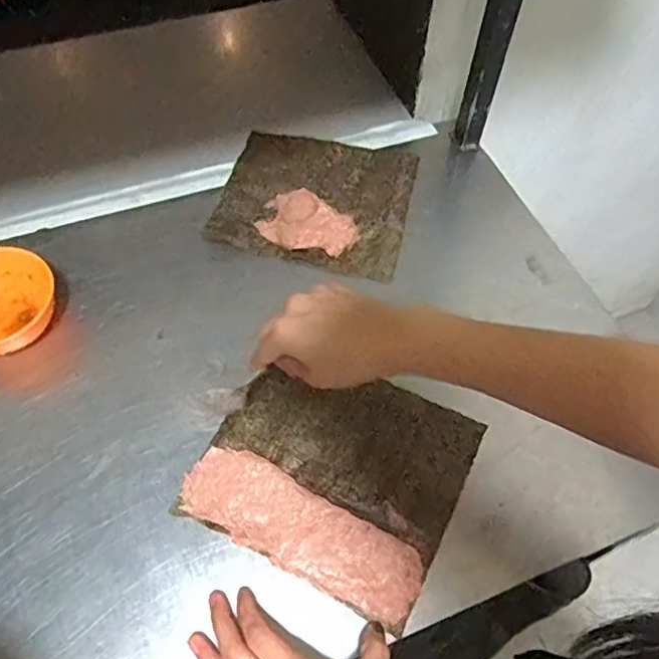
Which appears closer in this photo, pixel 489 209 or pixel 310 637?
pixel 310 637

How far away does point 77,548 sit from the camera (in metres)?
0.458

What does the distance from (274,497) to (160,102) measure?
1.612 feet

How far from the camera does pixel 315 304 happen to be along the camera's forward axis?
40.5 cm

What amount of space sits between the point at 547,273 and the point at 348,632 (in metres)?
0.389

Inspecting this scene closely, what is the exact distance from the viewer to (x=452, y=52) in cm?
70.5

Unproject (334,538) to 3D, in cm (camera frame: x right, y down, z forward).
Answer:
(0.3, 15.8, 45.3)

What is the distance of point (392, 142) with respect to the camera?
2.366 ft

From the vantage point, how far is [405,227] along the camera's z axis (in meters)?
0.640

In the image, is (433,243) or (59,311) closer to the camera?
(59,311)

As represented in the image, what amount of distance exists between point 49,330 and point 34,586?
0.735 ft

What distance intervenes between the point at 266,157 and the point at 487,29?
270 millimetres

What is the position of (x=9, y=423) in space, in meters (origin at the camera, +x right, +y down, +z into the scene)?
(-0.268, 0.079, 0.504)

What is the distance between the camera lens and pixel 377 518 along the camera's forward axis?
47.5cm

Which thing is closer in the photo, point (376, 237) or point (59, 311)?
point (59, 311)

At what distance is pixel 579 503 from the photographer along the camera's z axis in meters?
0.607

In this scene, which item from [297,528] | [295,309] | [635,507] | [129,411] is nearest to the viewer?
[295,309]

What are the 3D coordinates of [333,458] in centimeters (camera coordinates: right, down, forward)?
(0.3, 10.8, 50.2)

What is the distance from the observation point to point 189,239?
62.6 centimetres

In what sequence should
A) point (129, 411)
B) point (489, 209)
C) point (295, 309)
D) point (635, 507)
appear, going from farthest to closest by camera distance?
1. point (489, 209)
2. point (635, 507)
3. point (129, 411)
4. point (295, 309)

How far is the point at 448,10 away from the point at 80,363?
0.534 metres

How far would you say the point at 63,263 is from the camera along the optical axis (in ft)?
1.969

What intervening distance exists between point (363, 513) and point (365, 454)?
50 millimetres
